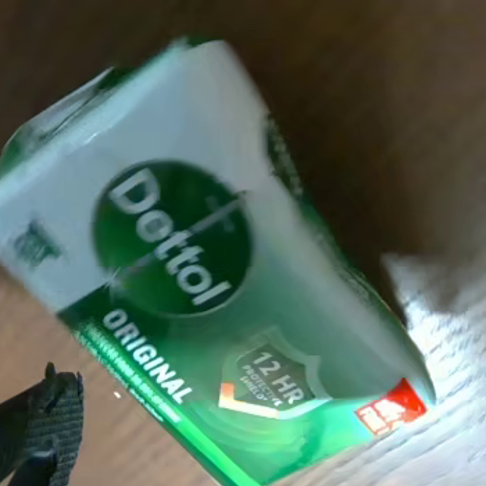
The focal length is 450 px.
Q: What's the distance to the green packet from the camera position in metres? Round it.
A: about 0.07 m
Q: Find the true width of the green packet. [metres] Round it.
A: about 0.05 m
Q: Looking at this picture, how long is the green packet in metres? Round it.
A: about 0.09 m
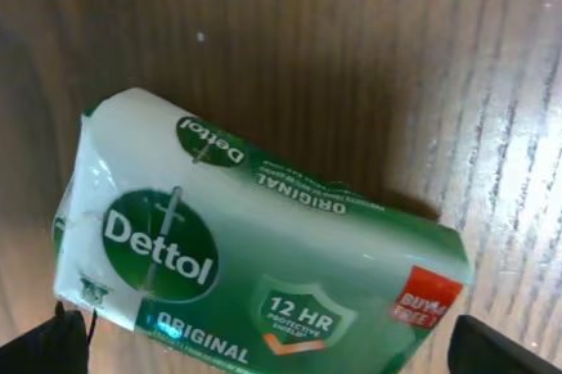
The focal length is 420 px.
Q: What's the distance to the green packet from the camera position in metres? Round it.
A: about 0.08 m
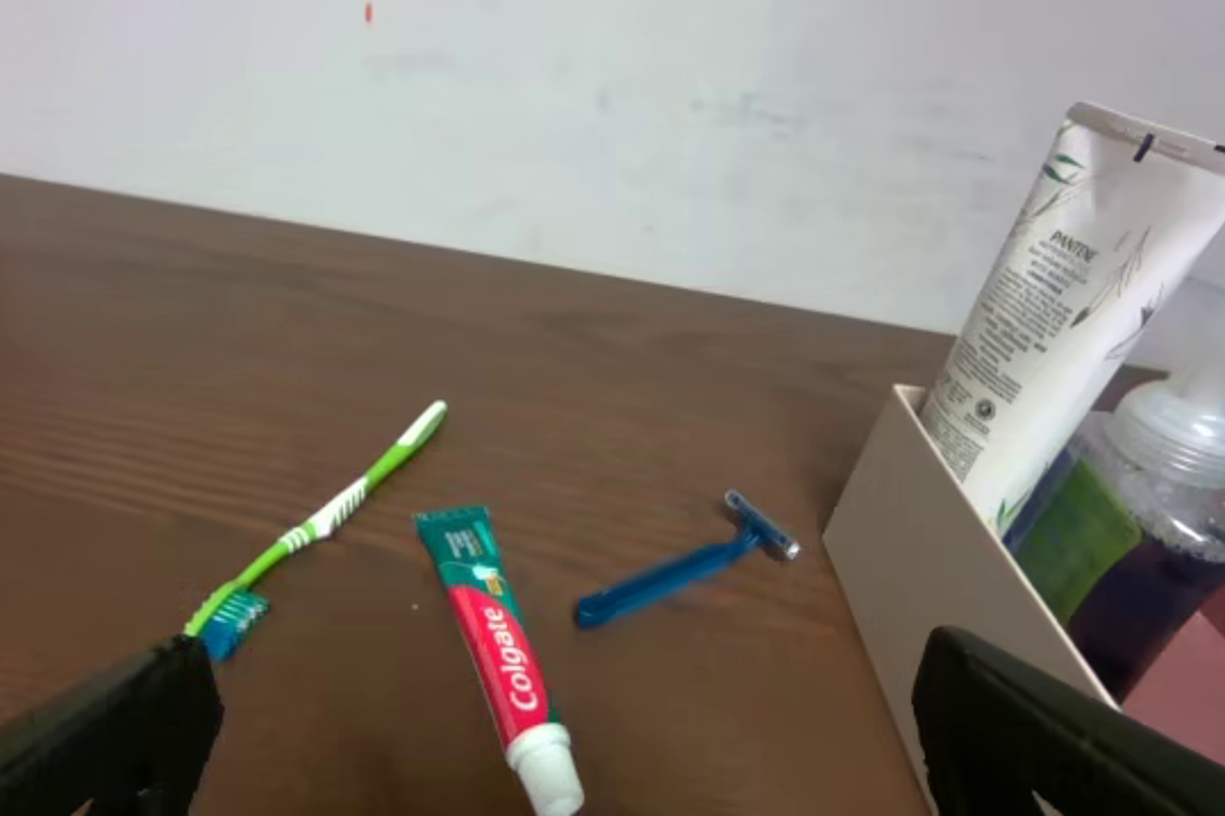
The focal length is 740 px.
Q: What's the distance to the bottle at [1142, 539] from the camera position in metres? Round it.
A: about 0.25 m
